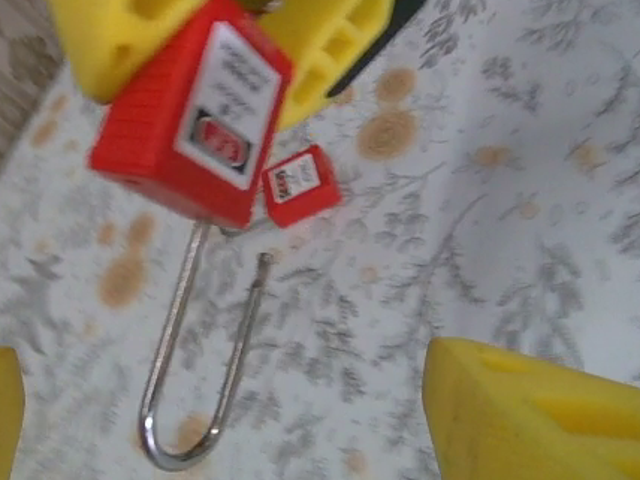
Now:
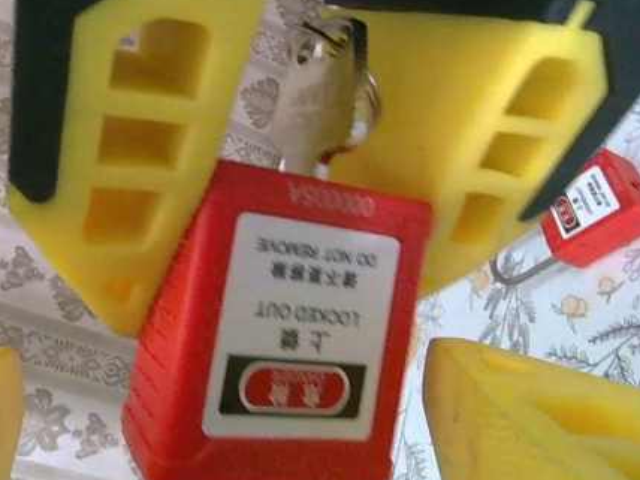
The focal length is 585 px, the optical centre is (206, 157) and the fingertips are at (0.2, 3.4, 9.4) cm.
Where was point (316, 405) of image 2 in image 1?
[227, 158]
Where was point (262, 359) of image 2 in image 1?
[210, 116]
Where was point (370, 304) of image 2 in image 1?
[261, 108]
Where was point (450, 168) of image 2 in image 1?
[308, 45]
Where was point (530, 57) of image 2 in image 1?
out of view
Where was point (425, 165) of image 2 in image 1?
[295, 42]
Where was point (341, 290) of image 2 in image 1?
[251, 93]
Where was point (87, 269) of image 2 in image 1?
[112, 30]
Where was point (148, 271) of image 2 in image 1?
[147, 48]
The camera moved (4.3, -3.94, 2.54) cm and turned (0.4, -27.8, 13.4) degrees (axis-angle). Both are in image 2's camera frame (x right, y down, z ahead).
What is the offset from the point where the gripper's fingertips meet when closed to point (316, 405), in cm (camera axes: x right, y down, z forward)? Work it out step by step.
In image 1: (227, 158)
Lens distortion: small
Without the rotation = (227, 158) rotated by (-0.4, 27.8, -13.4) degrees = (539, 120)
Disparity in y = 120 − 405 = -285 px
Pixels from centre = 120 − 157 = -37 px
Depth = (focal length × move down − pixels from centre × move ahead) ÷ disparity = (585 × (-3.94) − (-37) × 2.54) ÷ (-285) = (-2304.9 − (-93.98)) ÷ (-285) = -2210.92 ÷ (-285) = 7.8 cm
Right of the camera = (x − centre x) × depth ÷ focal length = (316 − 206) × 7.8 ÷ 585 = 1.5 cm
Down from the camera = (y − centre y) × depth ÷ focal length = (405 − 157) × 7.8 ÷ 585 = 3.3 cm
From the fingertips = (right, down, depth) − fingertips = (1.5, 3.3, 7.8) − (0.2, 3.4, 9.4) = (1.3, -0.1, -1.6) cm
Between the fingers? yes
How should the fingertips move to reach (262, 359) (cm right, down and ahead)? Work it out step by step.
In image 1: (210, 116)
Lens distortion: small
Without the rotation = (210, 116) rotated by (-0.4, 27.8, -13.4) degrees = (505, 79)
Disparity in y = 79 − 359 = -280 px
Pixels from centre = 79 − 157 = -78 px
Depth = (focal length × move down − pixels from centre × move ahead) ÷ disparity = (585 × (-3.94) − (-78) × 2.54) ÷ (-280) = (-2304.9 − (-198.12)) ÷ (-280) = -2106.78 ÷ (-280) = 7.5 cm
Right of the camera = (x − centre x) × depth ÷ focal length = (262 − 206) × 7.5 ÷ 585 = 0.7 cm
Down from the camera = (y − centre y) × depth ÷ focal length = (359 − 157) × 7.5 ÷ 585 = 2.6 cm
From the fingertips = (right, down, depth) − fingertips = (0.7, 2.6, 7.5) − (0.2, 3.4, 9.4) = (0.5, -0.8, -1.9) cm
Between the fingers? maybe
